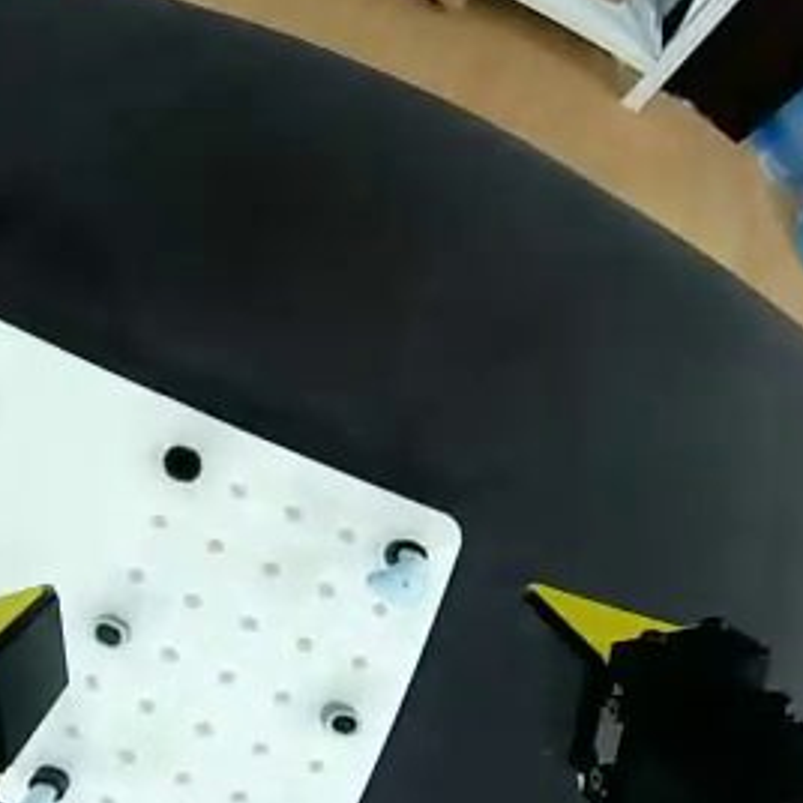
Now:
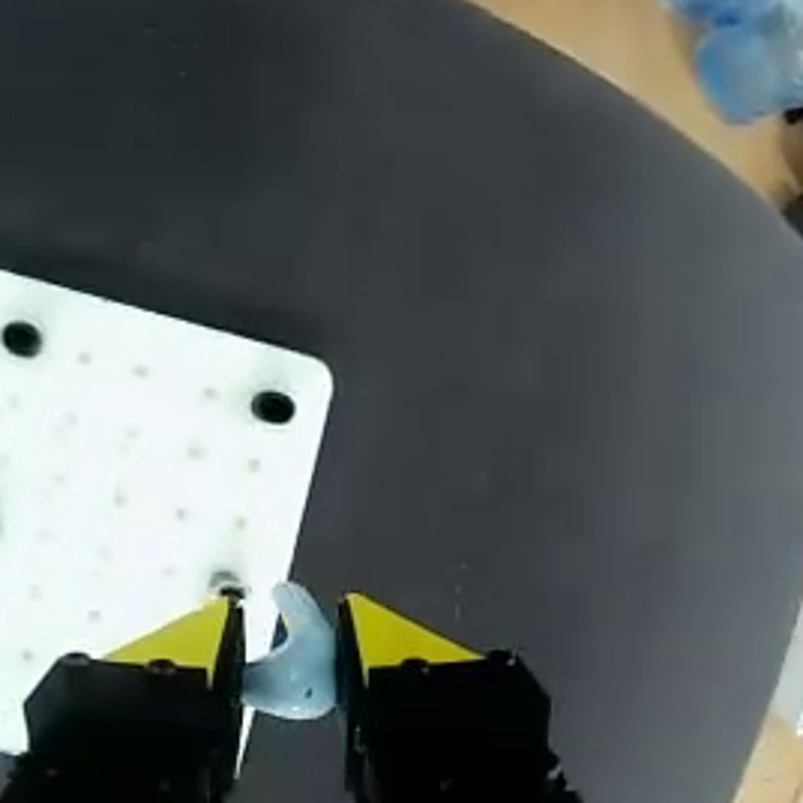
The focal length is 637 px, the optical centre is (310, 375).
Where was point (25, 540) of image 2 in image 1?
[151, 648]
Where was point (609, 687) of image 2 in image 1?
out of view
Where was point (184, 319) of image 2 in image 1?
[332, 466]
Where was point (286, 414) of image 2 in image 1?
[416, 565]
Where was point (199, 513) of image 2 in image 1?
[321, 647]
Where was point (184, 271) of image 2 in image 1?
[335, 422]
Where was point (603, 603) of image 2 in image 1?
hidden
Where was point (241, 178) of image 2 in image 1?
[393, 342]
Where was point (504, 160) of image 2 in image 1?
[627, 340]
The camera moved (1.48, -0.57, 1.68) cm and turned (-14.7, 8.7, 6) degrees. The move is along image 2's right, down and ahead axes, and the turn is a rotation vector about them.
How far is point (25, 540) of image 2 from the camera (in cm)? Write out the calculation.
Match in image 1: (151, 648)
Lens distortion: too large to triangulate
Depth ≈ 17.7 cm
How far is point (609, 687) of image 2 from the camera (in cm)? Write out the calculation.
Match in image 1: out of view, so can't triangulate
Depth ≈ 25.1 cm
